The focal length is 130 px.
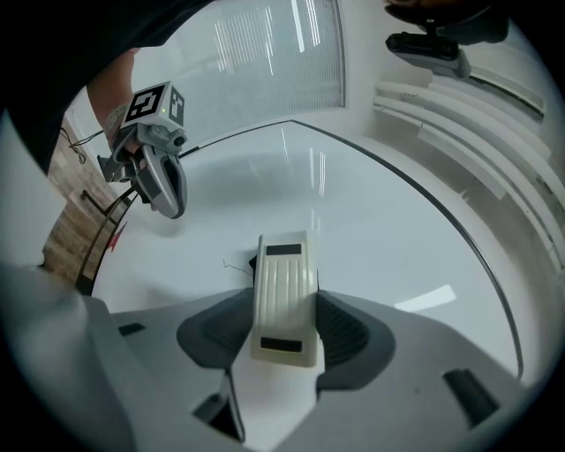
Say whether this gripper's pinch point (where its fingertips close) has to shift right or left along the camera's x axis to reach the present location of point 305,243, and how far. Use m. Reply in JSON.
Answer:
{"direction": "right", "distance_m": 0.024}

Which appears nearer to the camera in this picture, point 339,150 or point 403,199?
point 403,199

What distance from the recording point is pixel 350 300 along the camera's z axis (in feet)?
0.24

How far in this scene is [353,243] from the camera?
157 mm

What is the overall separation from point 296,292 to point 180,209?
17.8cm

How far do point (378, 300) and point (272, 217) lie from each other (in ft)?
0.57

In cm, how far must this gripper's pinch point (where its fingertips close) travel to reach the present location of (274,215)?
12.1

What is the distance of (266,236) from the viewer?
4.54 inches

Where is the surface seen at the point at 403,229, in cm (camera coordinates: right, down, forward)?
(17.2, 0.6, 15.5)

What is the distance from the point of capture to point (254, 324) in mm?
90

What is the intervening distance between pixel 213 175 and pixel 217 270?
305 mm

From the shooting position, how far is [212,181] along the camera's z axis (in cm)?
32.5

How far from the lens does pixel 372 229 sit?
164 millimetres

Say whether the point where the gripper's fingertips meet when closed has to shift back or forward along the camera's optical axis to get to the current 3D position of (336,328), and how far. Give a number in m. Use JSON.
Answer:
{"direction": "back", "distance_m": 0.042}

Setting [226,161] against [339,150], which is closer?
[339,150]

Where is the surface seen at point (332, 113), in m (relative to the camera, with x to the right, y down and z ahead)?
(0.461, -1.065, 1.010)

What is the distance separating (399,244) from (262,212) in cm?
20.6

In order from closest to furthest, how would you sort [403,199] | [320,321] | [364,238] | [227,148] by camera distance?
[320,321] → [364,238] → [403,199] → [227,148]

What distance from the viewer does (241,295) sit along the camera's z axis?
0.291ft

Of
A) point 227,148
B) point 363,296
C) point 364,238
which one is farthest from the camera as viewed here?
point 227,148

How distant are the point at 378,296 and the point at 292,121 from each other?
0.90 m

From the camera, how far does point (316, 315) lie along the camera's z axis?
3.57 inches

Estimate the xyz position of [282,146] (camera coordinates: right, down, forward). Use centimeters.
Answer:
(-0.3, -25.6, 39.9)

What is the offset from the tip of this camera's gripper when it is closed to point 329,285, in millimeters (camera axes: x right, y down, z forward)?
(56, 11, 24)

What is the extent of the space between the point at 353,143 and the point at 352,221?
1.093 ft

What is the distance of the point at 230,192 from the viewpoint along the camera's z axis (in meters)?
0.27

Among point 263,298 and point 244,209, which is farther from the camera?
point 244,209
